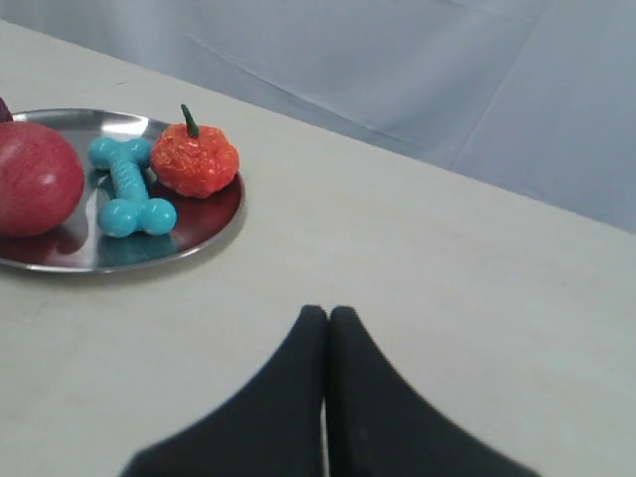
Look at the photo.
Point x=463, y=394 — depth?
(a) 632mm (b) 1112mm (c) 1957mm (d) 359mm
d
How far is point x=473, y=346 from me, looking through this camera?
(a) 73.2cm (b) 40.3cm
b
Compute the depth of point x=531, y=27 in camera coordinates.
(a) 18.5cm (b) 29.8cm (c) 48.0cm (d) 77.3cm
d
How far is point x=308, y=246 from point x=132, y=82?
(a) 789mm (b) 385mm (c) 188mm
b
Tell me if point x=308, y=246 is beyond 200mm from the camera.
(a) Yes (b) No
a
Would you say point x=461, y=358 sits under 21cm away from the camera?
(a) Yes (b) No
b
